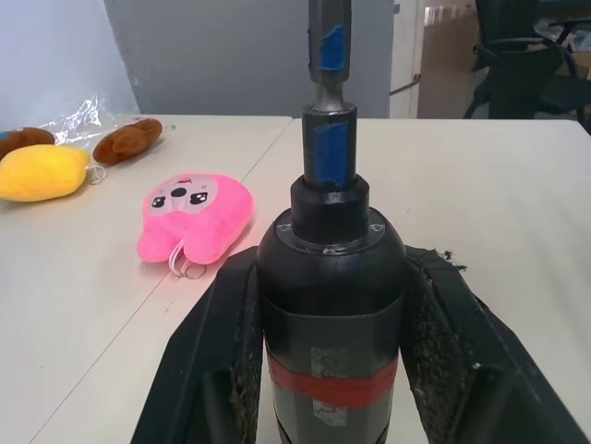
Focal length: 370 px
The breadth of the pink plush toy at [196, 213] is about 8 centimeters.
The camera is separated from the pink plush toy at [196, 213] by 28 centimeters.
